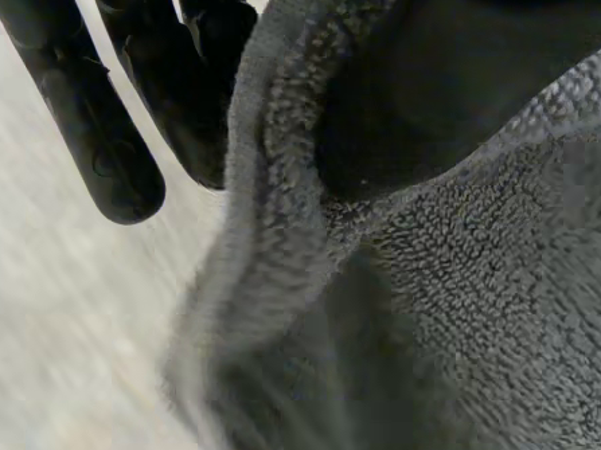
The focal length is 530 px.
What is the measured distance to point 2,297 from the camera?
0.490m

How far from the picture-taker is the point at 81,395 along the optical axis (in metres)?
0.516

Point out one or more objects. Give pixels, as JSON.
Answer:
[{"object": "towel", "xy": [526, 329]}]

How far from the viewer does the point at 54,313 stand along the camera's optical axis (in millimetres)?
510

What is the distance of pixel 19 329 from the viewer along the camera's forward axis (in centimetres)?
49.5

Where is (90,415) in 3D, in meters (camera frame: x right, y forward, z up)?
(-0.208, 0.518, -0.189)

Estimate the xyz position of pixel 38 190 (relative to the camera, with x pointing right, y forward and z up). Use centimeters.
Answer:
(-25.9, 51.1, 3.5)

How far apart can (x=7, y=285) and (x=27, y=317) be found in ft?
0.119

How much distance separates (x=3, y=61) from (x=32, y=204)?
14.4cm

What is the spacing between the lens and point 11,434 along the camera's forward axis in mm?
485

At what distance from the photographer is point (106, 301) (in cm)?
53.4

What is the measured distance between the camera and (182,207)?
1.896 feet

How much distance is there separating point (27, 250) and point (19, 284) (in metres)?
0.033

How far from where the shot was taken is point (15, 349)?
492mm
